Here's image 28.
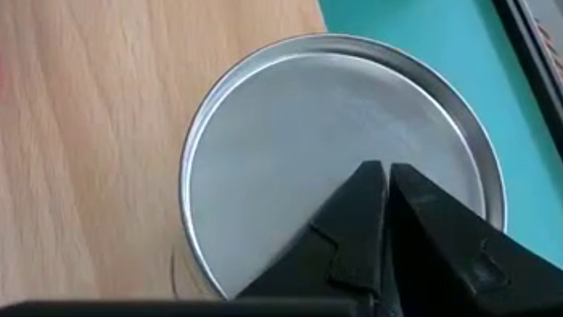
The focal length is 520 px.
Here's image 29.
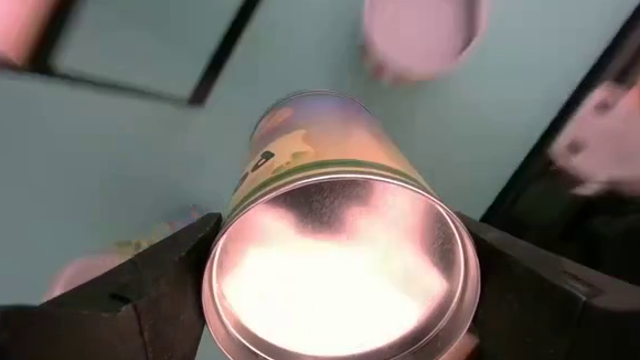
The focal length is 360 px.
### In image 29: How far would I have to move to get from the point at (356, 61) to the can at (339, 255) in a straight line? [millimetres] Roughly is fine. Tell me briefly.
Around 187 mm.

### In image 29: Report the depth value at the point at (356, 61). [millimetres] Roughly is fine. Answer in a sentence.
Its depth is about 240 mm.

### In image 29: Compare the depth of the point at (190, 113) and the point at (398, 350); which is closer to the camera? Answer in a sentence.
I'd say the point at (398, 350).

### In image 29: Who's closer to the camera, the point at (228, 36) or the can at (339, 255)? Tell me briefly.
The can at (339, 255).

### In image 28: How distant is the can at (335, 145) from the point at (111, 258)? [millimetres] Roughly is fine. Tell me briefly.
Roughly 94 mm.

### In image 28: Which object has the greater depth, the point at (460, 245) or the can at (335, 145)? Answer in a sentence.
The can at (335, 145) is more distant.

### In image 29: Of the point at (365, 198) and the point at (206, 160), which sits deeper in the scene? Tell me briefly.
The point at (206, 160), by depth.

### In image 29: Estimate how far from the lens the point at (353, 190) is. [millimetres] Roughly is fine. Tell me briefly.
Around 79 mm.

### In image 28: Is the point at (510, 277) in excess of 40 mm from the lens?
Yes.

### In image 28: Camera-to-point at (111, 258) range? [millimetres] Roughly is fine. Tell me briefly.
Around 185 mm.

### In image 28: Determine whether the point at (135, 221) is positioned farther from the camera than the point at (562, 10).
No.

